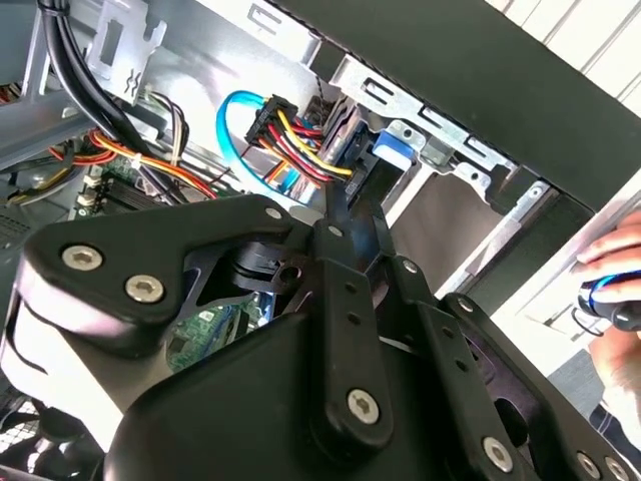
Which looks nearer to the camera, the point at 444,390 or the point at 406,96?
the point at 444,390

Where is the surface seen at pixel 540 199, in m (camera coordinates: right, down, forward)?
(0.093, -0.016, 0.165)

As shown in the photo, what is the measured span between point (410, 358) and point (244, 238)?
0.164 feet

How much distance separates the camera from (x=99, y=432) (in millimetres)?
64

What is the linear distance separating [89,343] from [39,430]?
360 mm

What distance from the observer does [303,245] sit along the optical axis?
0.394ft

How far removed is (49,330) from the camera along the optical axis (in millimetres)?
68

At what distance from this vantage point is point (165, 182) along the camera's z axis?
0.265m

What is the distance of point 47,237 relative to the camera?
0.229 ft

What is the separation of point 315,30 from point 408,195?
0.082 meters

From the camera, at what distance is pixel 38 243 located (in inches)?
2.68

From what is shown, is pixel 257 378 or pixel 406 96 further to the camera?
pixel 406 96

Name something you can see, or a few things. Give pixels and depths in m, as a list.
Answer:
- blue rail (393, 150): 0.164 m

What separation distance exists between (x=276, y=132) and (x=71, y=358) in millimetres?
126

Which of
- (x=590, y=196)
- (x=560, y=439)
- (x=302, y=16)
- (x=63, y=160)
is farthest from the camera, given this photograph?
(x=63, y=160)

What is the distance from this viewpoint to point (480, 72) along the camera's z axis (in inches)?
5.42

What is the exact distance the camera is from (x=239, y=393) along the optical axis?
0.065 metres

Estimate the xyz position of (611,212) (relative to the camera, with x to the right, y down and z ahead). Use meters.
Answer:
(0.259, -0.023, 0.348)
